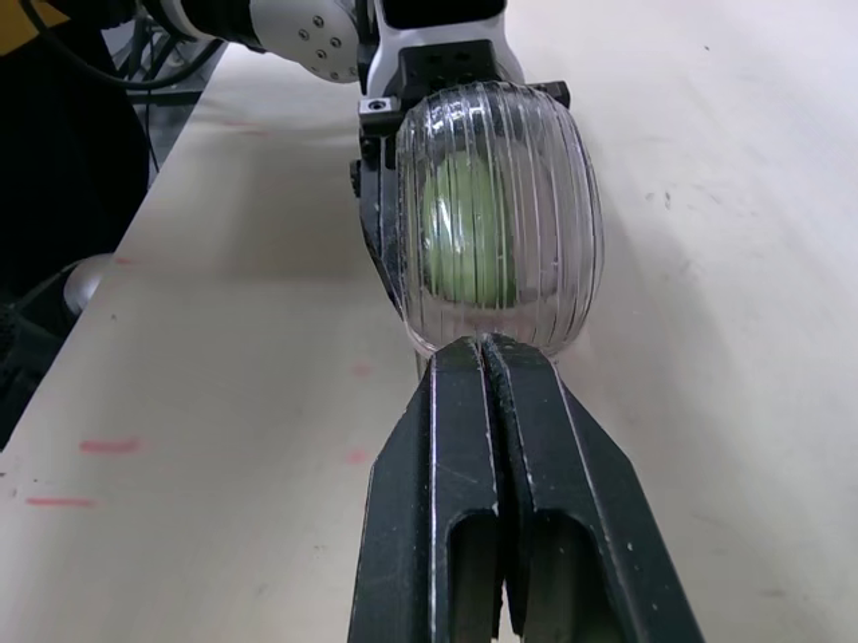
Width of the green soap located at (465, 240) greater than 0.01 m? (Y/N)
Y
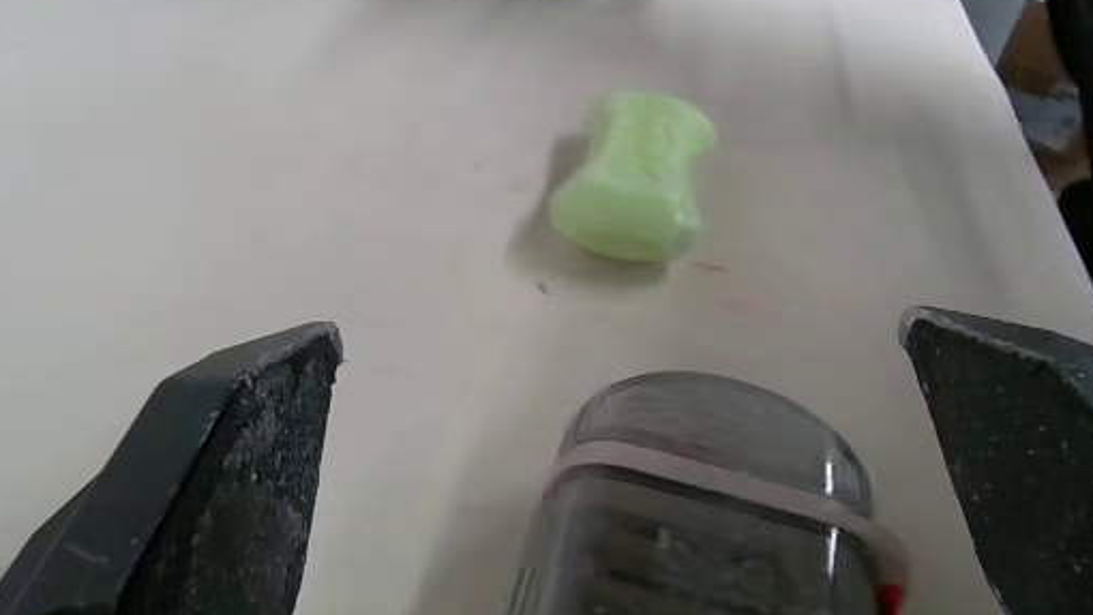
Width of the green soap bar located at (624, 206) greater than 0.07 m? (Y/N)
N
